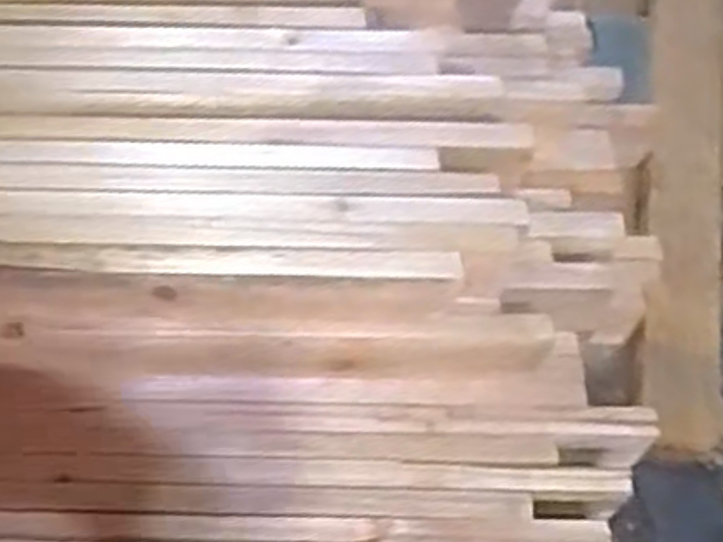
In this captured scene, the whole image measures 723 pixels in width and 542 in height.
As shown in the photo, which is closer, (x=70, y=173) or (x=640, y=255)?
(x=70, y=173)

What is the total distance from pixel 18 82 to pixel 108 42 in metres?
0.065

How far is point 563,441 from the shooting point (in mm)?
669

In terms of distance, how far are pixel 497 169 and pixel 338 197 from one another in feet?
0.324

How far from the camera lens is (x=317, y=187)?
2.039 ft

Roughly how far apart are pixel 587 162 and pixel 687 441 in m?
0.210

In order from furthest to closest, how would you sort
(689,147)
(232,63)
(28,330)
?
(689,147)
(232,63)
(28,330)

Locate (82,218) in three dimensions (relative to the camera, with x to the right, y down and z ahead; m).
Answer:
(-0.161, -0.032, 0.589)

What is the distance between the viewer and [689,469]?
72.8cm

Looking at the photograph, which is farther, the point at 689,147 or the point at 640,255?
the point at 689,147

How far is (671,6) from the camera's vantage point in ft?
3.104

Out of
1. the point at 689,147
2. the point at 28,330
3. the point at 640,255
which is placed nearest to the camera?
the point at 28,330

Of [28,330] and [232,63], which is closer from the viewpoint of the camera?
[28,330]

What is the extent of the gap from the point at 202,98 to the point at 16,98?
0.116m

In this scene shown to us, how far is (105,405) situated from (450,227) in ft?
0.772

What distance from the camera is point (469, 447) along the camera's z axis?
0.652 meters

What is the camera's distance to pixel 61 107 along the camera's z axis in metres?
0.632

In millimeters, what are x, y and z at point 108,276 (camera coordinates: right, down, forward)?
(-143, 2, 577)

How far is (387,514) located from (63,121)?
1.016 ft

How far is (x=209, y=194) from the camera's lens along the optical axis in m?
0.609

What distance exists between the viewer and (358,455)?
63.8cm

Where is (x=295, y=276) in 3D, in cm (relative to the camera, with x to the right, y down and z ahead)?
(-3.8, 0.3, 58.8)

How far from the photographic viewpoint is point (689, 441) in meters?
0.729
